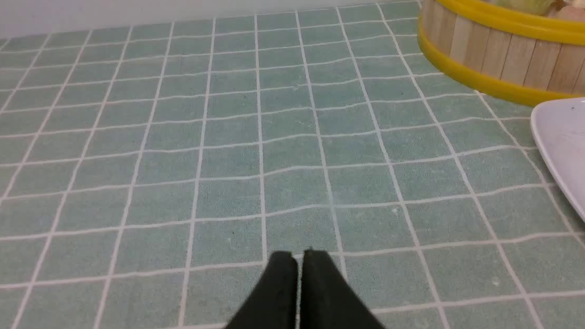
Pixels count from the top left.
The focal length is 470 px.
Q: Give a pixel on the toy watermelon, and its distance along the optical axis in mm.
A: not in this picture
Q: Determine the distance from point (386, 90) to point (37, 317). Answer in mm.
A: 317 millimetres
